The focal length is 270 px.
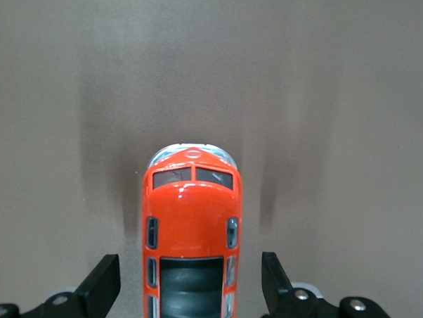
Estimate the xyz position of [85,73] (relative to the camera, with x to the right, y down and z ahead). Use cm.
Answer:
(-7.0, -4.8, 15.1)

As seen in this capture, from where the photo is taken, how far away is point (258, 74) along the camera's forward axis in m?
0.158

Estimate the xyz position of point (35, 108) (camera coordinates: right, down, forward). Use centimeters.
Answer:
(-9.9, -2.8, 15.1)

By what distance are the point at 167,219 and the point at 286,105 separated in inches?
3.86

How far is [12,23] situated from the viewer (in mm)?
144

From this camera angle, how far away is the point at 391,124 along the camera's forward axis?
169mm

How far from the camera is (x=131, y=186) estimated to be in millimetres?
163

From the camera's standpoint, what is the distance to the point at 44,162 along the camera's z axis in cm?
15.6

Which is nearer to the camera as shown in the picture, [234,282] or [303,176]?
[234,282]

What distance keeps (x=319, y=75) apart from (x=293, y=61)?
18 mm

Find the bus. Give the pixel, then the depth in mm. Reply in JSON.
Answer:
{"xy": [192, 219], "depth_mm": 112}

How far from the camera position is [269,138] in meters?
0.165

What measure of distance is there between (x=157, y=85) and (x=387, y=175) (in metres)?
0.154

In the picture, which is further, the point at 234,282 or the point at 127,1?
the point at 127,1

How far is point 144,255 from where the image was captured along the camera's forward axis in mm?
119

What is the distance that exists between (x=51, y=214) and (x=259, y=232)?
0.419 feet

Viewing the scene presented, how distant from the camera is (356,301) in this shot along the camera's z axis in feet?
0.328

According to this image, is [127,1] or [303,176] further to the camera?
[303,176]
